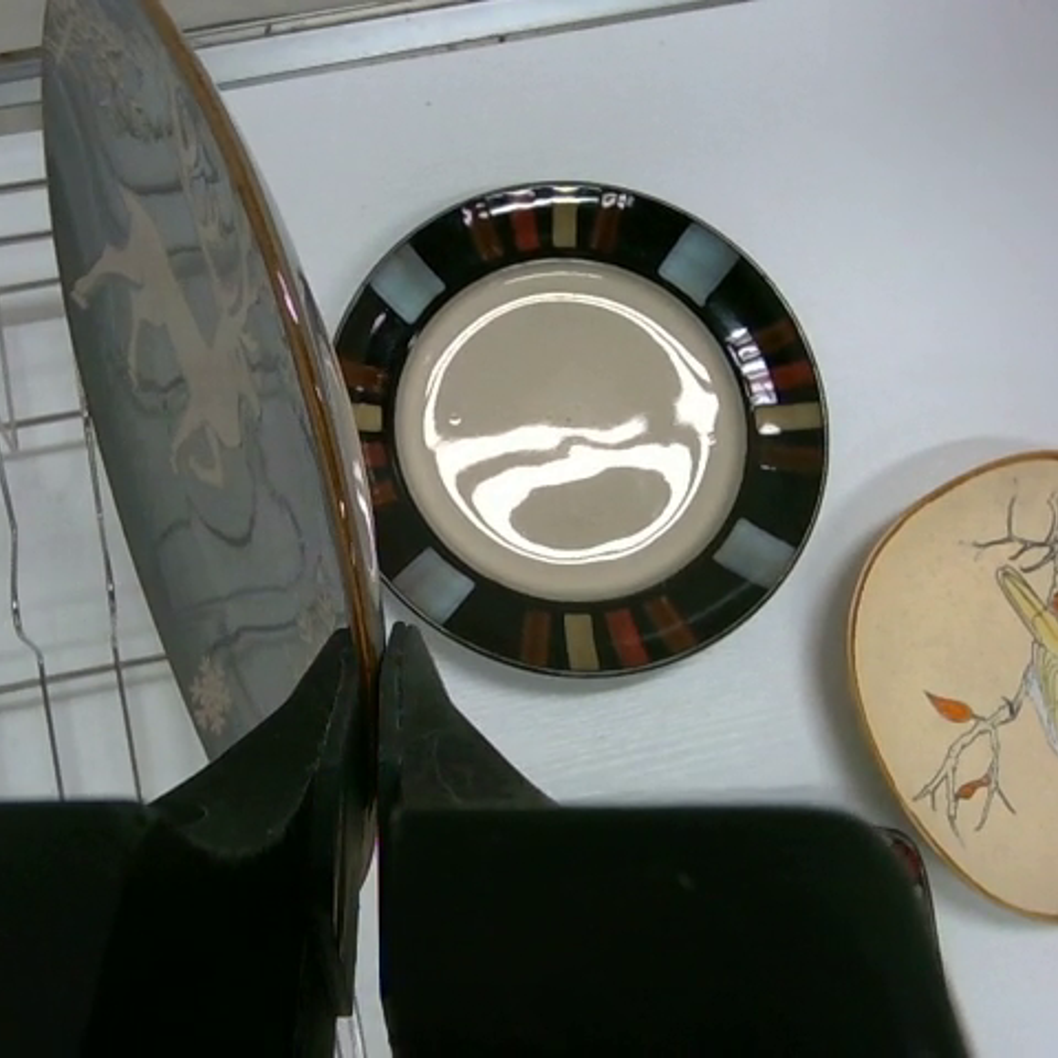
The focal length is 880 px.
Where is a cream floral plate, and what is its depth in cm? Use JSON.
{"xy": [981, 616], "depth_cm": 39.1}
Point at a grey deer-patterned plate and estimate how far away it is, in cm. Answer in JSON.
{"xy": [208, 364], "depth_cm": 17.0}
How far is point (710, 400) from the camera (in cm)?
40.0
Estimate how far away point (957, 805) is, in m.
0.37
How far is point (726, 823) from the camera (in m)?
0.03
